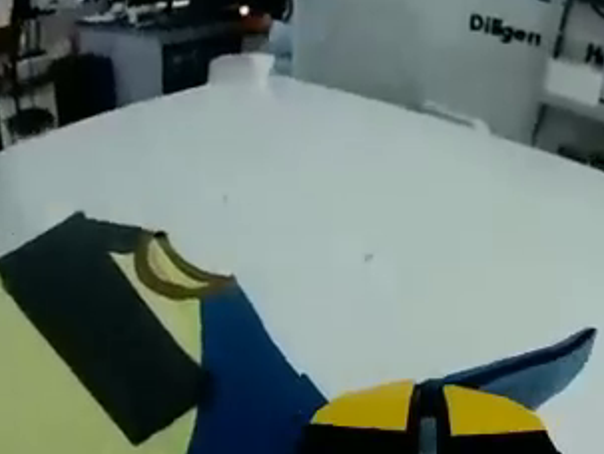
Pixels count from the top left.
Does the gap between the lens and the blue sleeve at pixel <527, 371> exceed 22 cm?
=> no
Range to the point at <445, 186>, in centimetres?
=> ~63.0 cm
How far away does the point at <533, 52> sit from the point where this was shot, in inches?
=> ~80.0 in
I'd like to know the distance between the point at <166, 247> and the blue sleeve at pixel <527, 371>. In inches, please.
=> ~16.0 in
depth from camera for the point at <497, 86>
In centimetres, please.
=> ~224.8 cm
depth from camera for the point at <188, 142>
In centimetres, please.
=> ~72.6 cm
